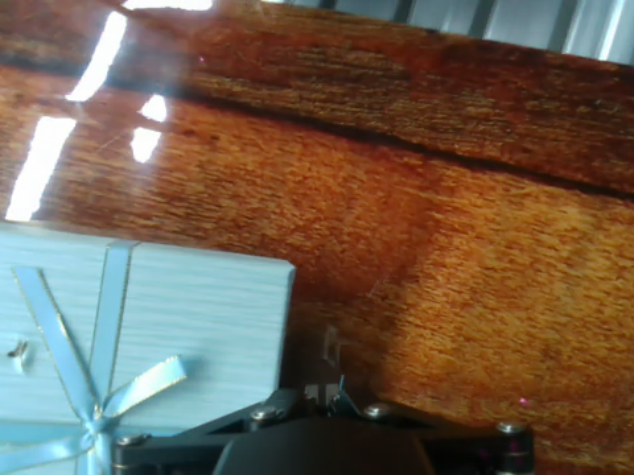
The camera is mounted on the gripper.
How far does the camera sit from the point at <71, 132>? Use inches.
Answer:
13.5
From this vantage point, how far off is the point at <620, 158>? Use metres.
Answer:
0.293
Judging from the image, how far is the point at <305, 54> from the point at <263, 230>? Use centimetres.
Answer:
9.7
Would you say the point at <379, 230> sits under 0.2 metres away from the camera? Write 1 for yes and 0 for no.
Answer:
0
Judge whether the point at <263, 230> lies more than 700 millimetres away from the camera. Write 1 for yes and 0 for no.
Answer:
0
